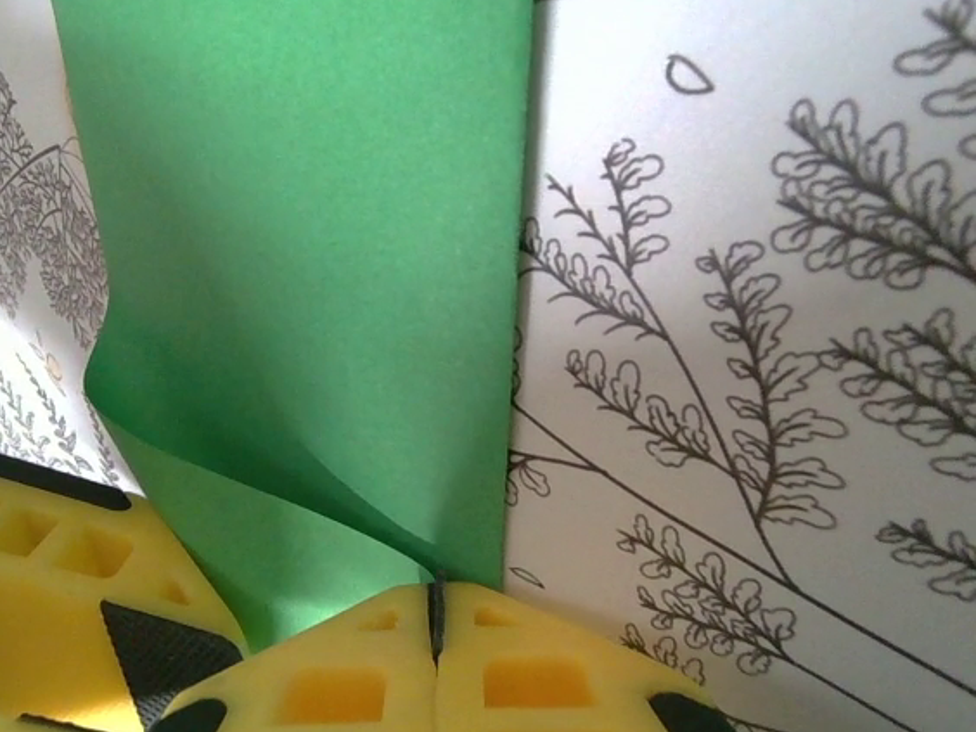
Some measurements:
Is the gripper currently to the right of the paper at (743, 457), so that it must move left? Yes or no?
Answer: No.
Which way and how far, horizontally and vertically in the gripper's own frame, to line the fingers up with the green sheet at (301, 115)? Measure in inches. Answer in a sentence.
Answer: It's 0.6 inches left and 2.5 inches up in the gripper's frame.
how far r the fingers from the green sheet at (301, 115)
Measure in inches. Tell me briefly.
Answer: Approximately 2.7 inches.
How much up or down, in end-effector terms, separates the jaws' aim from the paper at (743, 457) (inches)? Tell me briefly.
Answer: 1.5 inches up relative to the gripper axis.
